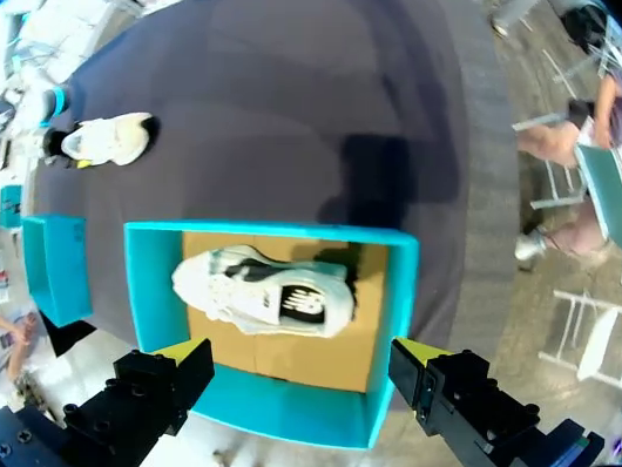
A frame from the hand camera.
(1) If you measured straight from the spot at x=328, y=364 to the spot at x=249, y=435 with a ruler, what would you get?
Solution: Roughly 1674 millimeters in a straight line.
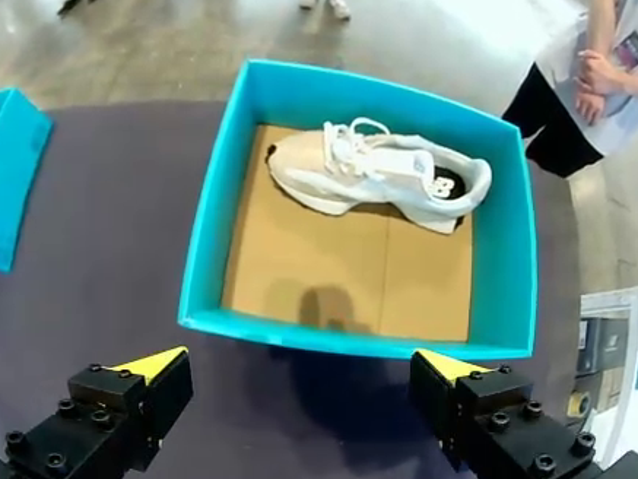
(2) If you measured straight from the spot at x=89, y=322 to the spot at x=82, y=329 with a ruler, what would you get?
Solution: Roughly 19 millimeters in a straight line.
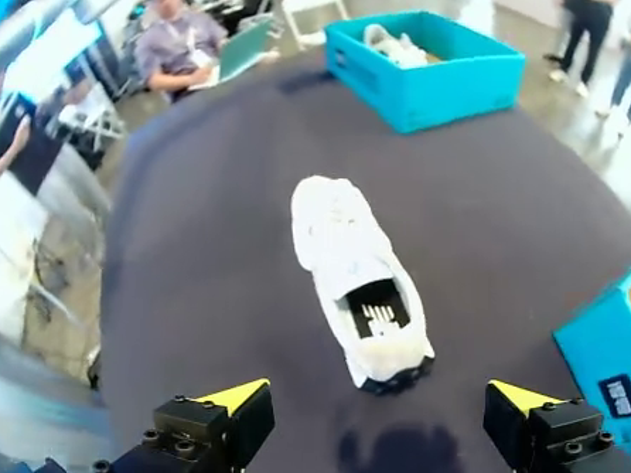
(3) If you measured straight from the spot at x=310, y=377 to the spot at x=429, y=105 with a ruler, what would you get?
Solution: Roughly 469 millimeters in a straight line.
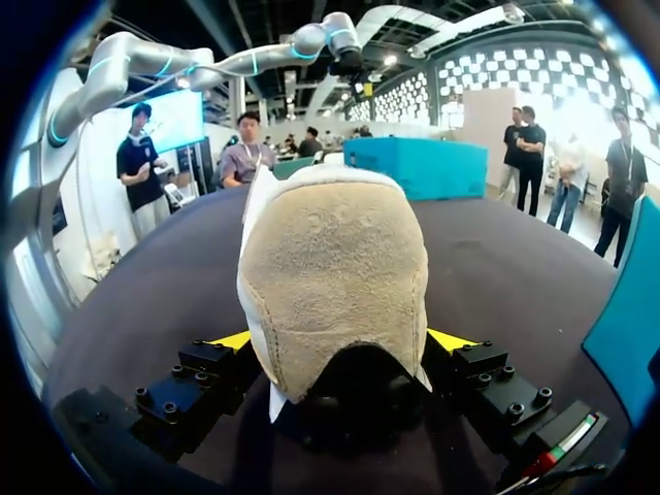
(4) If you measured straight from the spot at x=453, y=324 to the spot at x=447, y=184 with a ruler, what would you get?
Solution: Roughly 399 millimeters in a straight line.
